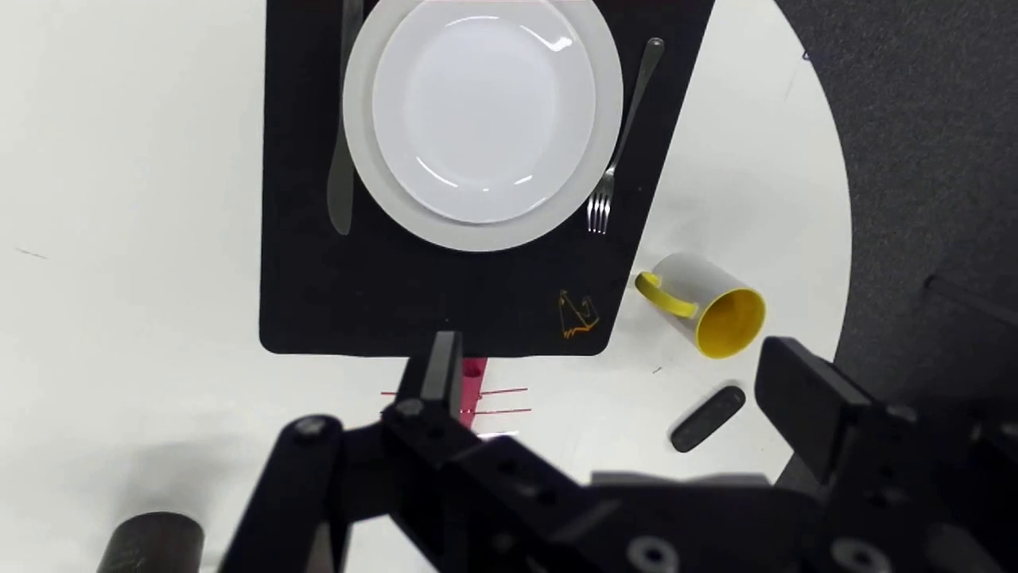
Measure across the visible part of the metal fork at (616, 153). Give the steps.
Real size ≈ 18.7 cm
Opposite edges: (591, 232), (653, 37)
Apparent size = sqrt((653 - 591)^2 + (232 - 37)^2) = 205 px
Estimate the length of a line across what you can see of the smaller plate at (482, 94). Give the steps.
Real size ≈ 18.9 cm
Opposite edges: (373, 112), (594, 111)
Apparent size = sqrt((594 - 373)^2 + (112 - 111)^2) = 221 px
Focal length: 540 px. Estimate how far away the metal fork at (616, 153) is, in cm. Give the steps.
Depth = focal length * real size / apparent size = 540 * 18.7 / 205 = 49.3 cm
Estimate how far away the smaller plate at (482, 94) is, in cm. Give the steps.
Depth = focal length * real size / apparent size = 540 * 18.9 / 221 = 46.2 cm
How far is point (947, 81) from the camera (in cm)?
159.4
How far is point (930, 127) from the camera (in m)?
1.65
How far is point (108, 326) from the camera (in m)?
0.46
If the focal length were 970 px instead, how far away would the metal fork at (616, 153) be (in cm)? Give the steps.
Depth = focal length * real size / apparent size = 970 * 18.7 / 205 = 88.5 cm
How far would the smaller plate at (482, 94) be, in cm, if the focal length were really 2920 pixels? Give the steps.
Depth = focal length * real size / apparent size = 2920 * 18.9 / 221 = 249.7 cm
